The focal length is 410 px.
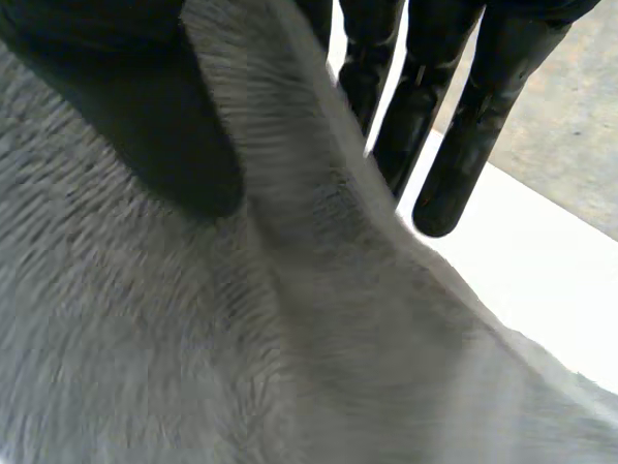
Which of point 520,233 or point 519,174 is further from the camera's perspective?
point 519,174

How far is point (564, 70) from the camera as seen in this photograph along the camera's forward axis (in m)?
0.595

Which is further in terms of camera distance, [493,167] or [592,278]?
[493,167]

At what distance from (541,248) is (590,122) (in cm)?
23.5

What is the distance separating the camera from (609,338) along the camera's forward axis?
35.5cm

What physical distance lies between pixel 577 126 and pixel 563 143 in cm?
2.8

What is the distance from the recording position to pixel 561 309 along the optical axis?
1.233 ft

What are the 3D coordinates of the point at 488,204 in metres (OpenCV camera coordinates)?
(0.240, -0.037, 0.542)

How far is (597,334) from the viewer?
1.169 feet

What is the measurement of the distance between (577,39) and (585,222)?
26.5 centimetres

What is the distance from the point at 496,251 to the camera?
44.4 centimetres

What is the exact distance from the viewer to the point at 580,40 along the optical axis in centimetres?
57.7

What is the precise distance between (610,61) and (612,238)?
23.9 cm

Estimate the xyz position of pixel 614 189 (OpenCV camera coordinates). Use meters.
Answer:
(0.410, -0.057, 0.540)

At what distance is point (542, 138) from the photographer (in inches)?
24.65

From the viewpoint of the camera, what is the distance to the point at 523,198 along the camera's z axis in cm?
59.1

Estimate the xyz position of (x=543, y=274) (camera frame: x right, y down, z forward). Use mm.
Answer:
(244, 44, 421)

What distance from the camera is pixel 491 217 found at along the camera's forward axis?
51.0 centimetres

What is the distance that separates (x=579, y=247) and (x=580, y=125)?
0.200 m

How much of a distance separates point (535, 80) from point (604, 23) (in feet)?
0.349
